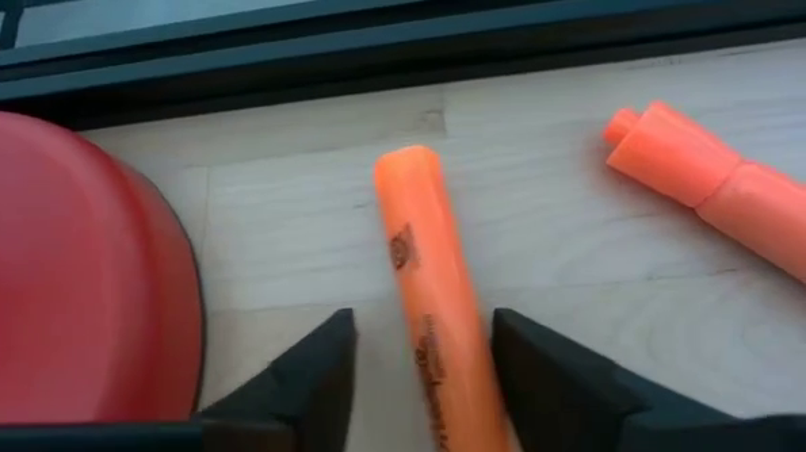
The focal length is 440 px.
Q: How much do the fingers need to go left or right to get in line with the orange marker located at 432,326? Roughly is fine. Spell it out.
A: right by two millimetres
